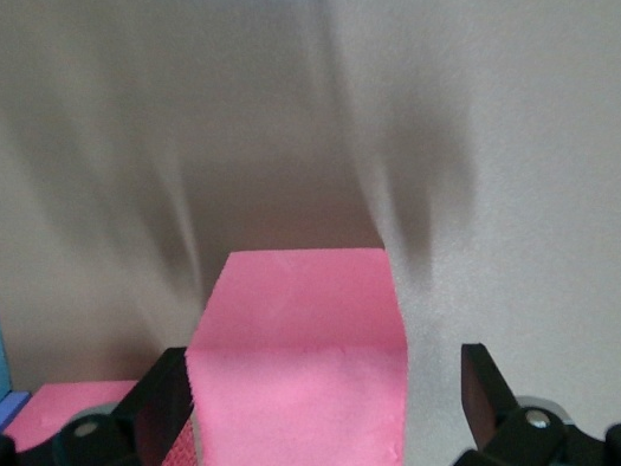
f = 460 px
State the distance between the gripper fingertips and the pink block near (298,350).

5.0 cm

